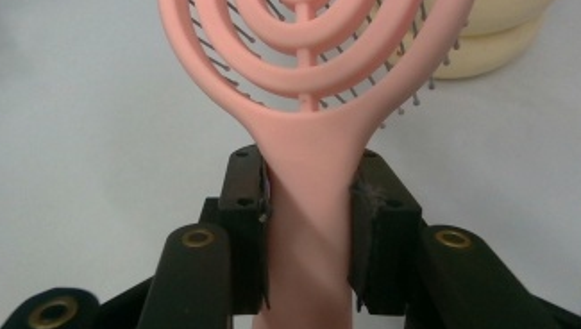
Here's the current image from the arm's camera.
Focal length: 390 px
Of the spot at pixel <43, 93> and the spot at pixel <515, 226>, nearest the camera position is the spot at pixel <515, 226>.
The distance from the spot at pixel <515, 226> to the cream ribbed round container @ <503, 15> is 0.10 m.
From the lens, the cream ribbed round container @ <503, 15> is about 0.18 m away.
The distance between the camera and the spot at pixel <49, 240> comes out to 0.20 m.
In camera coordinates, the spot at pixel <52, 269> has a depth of 0.19 m.
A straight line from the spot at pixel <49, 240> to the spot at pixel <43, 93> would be 0.11 m long.
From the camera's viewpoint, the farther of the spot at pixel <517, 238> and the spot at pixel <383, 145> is the spot at pixel <383, 145>.
